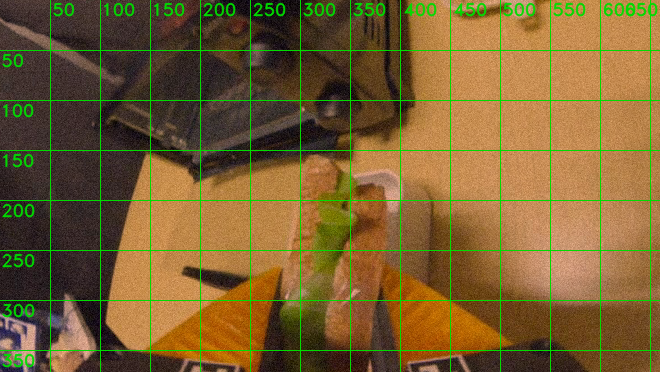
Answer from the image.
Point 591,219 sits 18.0 centimeters from the camera.
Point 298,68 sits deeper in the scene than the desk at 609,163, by 5.6 centimeters.
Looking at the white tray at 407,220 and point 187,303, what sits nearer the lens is the white tray at 407,220.
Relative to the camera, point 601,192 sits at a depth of 17.9 centimeters.
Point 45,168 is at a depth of 97.4 centimeters.
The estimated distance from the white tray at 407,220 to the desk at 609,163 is 14.2 centimeters.
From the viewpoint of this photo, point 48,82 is 74.2 centimeters away.
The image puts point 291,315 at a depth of 11.1 centimeters.
